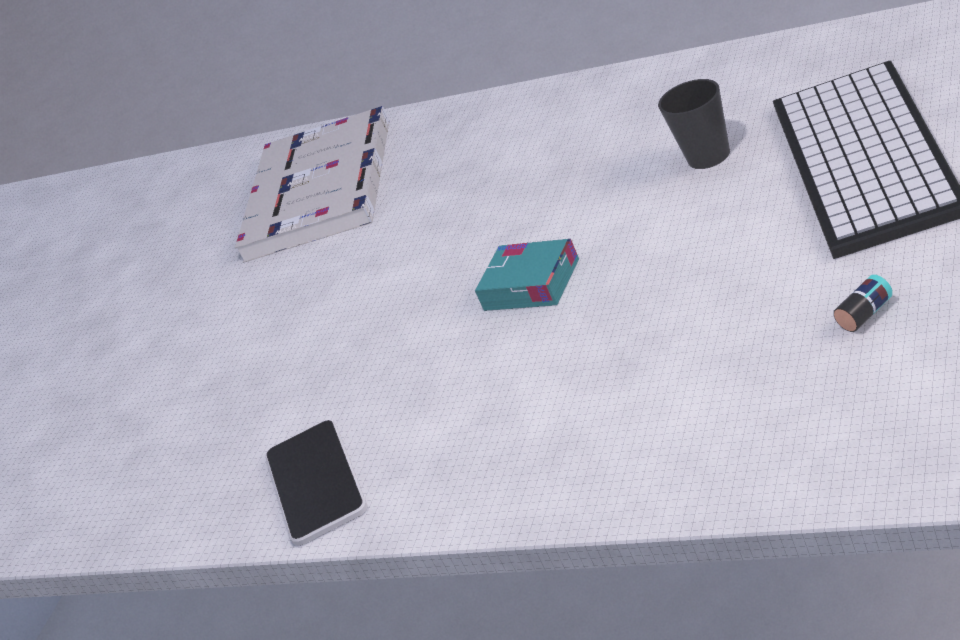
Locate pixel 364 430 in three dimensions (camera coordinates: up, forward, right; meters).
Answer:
(-0.106, 1.527, -0.111)

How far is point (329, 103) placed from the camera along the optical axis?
3.84 metres

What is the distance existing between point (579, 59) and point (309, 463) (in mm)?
2188

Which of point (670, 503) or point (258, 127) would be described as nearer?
point (670, 503)

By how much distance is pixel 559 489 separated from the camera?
135.5cm

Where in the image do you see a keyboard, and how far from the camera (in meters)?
(867, 160), 1.543 meters

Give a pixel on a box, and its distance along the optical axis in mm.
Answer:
(527, 275), 1584 mm

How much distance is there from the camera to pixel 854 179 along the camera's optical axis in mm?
1531

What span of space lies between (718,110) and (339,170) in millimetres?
511

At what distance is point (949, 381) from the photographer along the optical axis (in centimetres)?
128.3

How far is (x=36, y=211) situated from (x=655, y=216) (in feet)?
3.29

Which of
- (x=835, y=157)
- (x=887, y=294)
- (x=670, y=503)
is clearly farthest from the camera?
(x=835, y=157)

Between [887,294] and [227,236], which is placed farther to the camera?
[227,236]

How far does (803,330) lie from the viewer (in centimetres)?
140.2

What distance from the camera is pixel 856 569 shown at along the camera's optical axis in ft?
6.81

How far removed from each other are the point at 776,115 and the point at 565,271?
1.013 ft

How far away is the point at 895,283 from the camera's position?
140.7 cm

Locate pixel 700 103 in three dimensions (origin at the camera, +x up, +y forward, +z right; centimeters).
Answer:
(22.9, 168.1, 23.3)

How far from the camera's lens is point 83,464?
1.66m
